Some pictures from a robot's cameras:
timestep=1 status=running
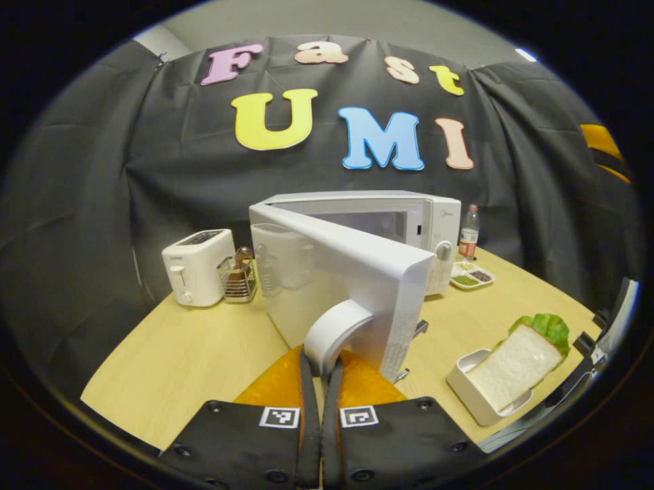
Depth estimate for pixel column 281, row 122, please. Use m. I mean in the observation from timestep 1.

approx. 0.726 meters

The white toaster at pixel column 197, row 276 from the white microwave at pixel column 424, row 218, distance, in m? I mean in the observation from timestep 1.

approx. 0.552 meters

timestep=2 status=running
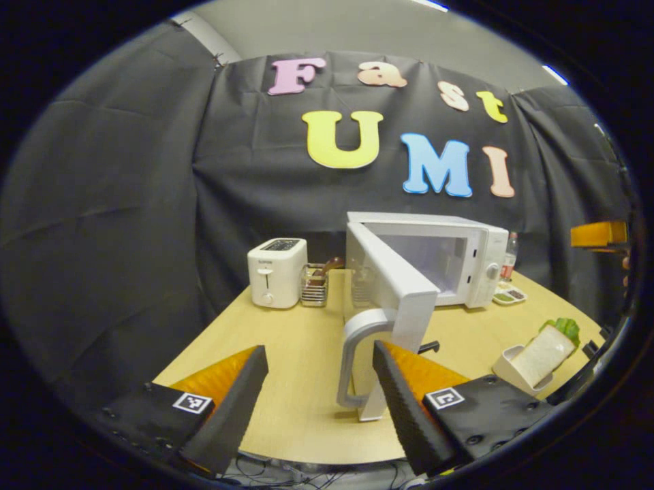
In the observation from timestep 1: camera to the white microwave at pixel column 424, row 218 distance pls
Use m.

approx. 0.435 meters

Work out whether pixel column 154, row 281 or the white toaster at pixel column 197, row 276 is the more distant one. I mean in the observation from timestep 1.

pixel column 154, row 281

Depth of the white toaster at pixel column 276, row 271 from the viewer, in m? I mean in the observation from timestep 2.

approx. 0.563 meters

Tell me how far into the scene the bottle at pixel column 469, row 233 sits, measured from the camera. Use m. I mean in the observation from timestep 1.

approx. 0.656 meters

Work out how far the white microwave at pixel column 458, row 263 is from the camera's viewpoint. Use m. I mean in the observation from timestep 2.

approx. 0.537 meters

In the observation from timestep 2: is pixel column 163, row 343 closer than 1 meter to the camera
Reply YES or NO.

YES

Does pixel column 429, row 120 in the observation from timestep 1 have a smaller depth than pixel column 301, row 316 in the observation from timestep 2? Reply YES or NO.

NO

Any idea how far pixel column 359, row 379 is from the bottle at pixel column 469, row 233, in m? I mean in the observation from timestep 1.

approx. 0.758 meters

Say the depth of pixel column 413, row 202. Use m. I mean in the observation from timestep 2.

approx. 0.905 meters

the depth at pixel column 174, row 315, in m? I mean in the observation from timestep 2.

approx. 0.688 meters

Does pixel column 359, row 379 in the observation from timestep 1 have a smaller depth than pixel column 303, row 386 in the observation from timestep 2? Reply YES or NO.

YES

